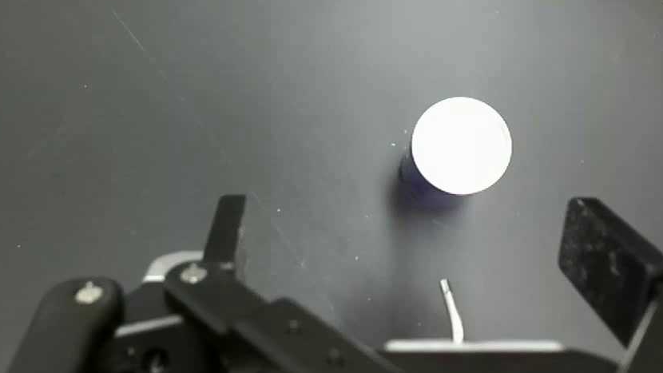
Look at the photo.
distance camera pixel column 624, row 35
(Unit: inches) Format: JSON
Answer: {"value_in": 16.8}
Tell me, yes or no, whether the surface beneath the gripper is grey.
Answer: Yes, it's grey.
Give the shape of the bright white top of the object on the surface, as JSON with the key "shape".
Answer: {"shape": "circle"}
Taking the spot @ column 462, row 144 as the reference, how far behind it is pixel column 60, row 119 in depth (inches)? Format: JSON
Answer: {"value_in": 4.9}
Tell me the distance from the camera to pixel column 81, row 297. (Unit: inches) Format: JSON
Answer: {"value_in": 4.1}
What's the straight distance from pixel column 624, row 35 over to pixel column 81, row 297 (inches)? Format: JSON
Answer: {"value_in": 17.0}
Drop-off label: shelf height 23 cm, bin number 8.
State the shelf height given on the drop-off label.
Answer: The shelf height on the label is 23 cm.
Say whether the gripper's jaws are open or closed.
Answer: The gripper's jaws are open, with a wide gap between them.
